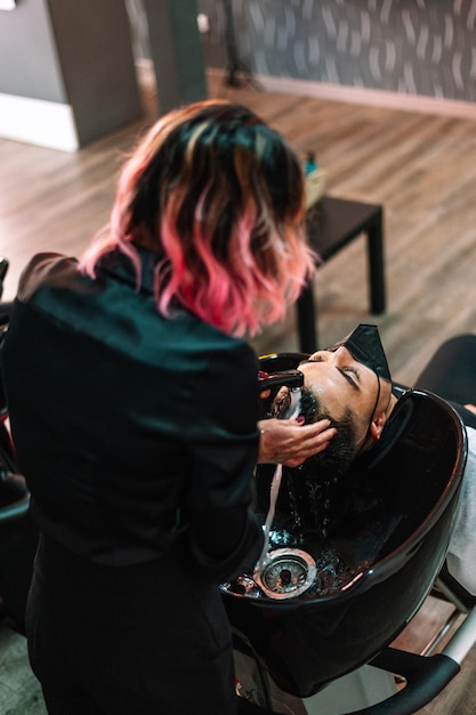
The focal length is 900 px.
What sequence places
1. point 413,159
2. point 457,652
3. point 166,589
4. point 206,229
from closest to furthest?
point 206,229, point 166,589, point 457,652, point 413,159

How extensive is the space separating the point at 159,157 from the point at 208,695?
0.70 metres

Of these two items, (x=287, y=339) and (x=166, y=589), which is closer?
(x=166, y=589)

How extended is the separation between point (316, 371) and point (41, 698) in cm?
109

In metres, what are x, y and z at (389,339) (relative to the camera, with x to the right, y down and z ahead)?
(0.51, -0.06, 3.03)

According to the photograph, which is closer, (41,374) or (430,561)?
(41,374)

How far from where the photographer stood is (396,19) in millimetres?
4477

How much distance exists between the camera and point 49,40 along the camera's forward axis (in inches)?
175

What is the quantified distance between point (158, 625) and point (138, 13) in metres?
4.82

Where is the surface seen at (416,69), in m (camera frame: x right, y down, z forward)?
(0.90, -1.46, 4.57)

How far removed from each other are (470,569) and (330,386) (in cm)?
42

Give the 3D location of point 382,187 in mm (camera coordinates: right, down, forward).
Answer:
(642, -751, 4000)

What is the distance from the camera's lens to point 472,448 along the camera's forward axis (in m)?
1.46

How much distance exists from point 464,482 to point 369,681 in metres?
0.40

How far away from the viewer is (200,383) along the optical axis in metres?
0.92

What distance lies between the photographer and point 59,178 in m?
4.47

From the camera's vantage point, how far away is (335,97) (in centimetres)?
498

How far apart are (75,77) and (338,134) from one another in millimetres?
1374

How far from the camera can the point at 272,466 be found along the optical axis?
144 cm

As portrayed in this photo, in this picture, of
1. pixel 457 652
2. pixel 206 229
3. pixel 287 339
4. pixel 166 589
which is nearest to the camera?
pixel 206 229

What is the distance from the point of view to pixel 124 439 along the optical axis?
3.16 ft

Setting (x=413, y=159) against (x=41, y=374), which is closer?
(x=41, y=374)

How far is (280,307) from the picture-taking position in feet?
3.34
